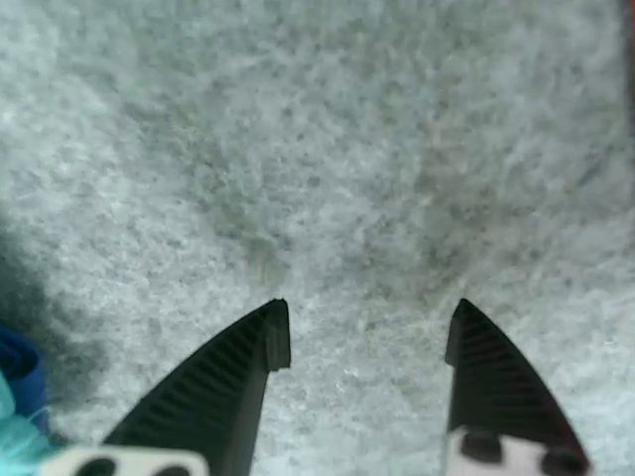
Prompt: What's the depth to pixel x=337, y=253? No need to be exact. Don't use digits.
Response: One hundred twenty-two millimetres

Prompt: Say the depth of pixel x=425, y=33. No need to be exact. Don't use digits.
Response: Ninety millimetres

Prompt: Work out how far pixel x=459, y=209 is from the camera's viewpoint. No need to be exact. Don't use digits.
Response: One hundred sixteen millimetres

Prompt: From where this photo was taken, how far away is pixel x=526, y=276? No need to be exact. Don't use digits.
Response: One hundred thirty-three millimetres

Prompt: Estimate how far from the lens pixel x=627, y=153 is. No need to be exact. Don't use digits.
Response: One hundred ten millimetres

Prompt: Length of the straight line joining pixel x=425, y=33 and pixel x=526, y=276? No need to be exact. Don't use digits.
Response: Seventy-nine millimetres

